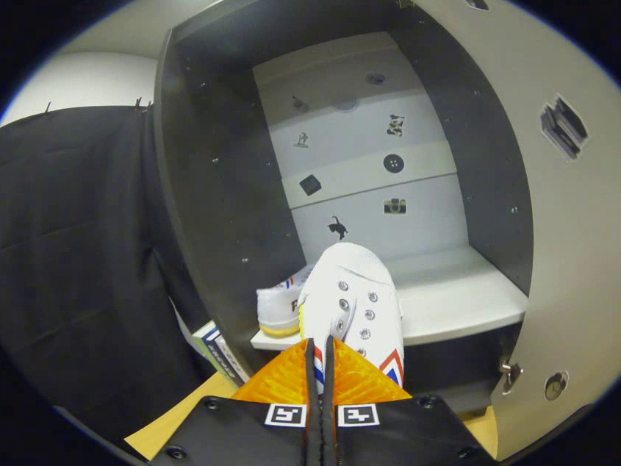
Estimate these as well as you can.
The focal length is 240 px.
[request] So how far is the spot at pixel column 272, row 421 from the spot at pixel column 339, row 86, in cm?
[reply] 56.8 centimeters
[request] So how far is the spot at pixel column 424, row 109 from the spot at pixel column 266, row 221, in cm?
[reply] 39.5 centimeters
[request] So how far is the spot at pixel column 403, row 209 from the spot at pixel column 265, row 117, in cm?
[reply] 38.2 centimeters
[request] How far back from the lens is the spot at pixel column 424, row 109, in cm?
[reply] 37.6 centimeters
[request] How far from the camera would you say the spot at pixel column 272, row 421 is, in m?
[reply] 0.055 meters
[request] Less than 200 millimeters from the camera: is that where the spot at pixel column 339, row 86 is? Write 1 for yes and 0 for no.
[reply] 0
